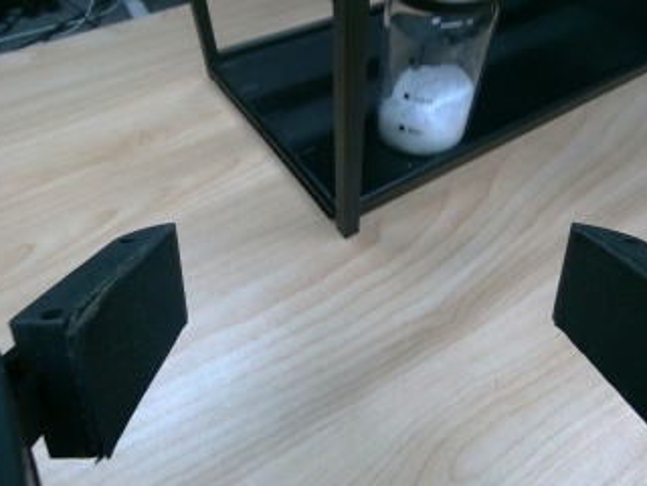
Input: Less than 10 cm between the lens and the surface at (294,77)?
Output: no
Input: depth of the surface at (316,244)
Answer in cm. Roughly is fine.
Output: about 25 cm
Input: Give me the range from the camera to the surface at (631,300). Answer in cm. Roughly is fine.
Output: about 8 cm
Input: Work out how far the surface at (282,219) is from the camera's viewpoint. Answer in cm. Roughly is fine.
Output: about 26 cm
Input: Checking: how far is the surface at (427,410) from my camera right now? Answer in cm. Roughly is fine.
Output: about 19 cm
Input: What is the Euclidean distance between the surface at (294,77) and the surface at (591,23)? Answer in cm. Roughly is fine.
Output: about 25 cm
